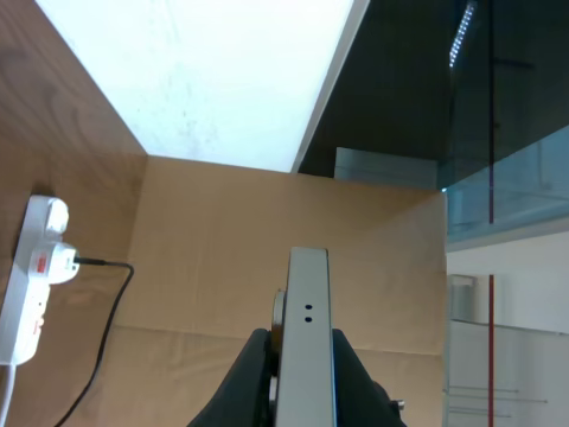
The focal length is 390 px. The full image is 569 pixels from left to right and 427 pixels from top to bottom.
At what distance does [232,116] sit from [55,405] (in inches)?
22.42

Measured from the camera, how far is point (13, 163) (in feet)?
1.498

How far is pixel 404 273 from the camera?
92.4 centimetres

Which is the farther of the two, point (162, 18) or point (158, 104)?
point (158, 104)

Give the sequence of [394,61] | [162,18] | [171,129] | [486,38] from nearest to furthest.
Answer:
[162,18], [486,38], [394,61], [171,129]

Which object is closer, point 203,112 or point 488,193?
point 203,112

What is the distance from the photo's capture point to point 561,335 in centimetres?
224.4

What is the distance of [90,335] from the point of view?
761 mm

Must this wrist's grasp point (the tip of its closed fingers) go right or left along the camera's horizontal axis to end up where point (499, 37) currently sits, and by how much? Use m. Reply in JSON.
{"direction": "right", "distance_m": 0.280}

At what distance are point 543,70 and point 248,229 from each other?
0.660 meters

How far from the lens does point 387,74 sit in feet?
1.991

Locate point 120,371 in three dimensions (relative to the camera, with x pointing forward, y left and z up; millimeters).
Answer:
(869, 366, -353)

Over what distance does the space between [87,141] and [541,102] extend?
0.761 m

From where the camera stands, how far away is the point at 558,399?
241.6 centimetres

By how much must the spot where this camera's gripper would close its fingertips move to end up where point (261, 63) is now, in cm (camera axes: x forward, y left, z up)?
(43.1, 3.4, 23.8)

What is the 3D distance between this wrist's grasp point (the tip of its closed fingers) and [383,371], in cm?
87.9

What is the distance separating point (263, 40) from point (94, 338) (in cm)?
65.5

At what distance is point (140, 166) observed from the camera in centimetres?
93.6

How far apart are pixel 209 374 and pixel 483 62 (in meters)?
0.809

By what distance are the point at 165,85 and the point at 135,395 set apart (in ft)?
2.181

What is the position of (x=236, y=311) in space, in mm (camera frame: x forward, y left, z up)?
(900, 111, -227)

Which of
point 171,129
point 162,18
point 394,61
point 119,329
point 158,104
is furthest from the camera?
point 119,329

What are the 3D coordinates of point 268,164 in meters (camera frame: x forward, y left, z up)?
(0.930, 0.038, 0.118)

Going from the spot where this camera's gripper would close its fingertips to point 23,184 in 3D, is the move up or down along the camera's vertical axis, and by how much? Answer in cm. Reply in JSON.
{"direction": "up", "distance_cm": 7.0}

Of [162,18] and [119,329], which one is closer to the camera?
[162,18]

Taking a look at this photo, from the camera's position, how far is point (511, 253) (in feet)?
6.027

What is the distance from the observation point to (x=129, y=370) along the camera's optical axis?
87.0 cm
